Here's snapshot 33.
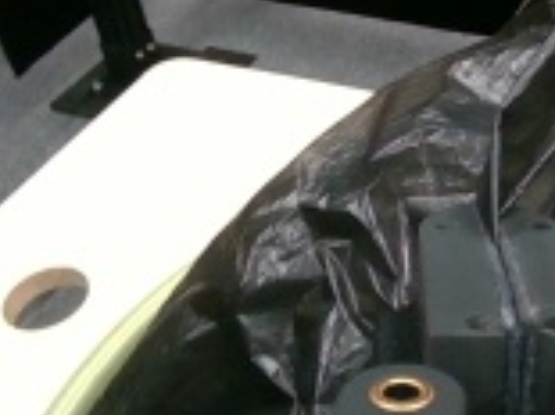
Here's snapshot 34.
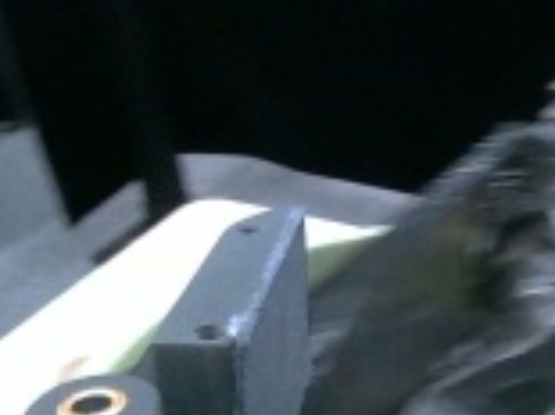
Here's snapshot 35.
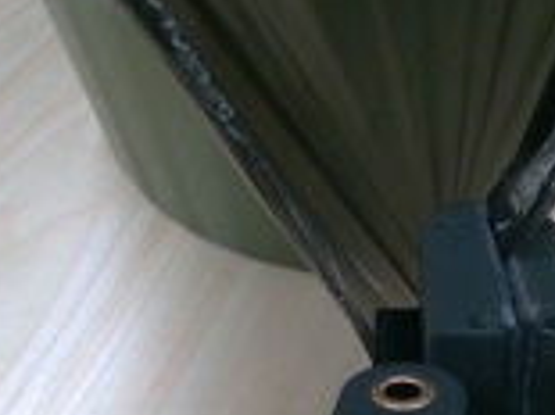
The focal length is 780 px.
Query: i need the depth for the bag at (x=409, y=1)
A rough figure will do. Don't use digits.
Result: Ten centimetres
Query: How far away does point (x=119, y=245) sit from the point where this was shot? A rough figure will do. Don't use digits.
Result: Twenty-two centimetres
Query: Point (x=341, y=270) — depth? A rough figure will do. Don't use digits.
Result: Fourteen centimetres
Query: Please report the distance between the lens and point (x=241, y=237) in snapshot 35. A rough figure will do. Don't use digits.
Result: Twenty-one centimetres
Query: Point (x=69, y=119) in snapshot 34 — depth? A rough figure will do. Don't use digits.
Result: One hundred seventy-one centimetres
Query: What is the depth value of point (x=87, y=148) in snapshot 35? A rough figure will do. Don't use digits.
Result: Twenty-four centimetres
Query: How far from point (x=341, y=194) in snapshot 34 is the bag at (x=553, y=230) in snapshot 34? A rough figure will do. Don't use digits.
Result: One hundred seventy-five centimetres
